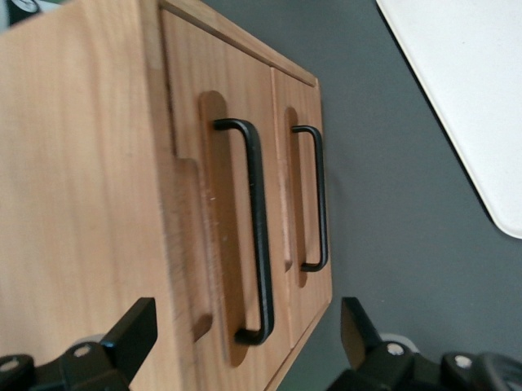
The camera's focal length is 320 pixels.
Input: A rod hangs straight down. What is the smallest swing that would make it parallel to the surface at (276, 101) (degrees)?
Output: 2 deg.
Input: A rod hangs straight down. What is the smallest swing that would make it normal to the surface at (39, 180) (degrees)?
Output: 2 deg.
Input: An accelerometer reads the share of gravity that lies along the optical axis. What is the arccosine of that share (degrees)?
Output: 29 deg.
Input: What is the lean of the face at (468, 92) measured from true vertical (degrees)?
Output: 88 deg.
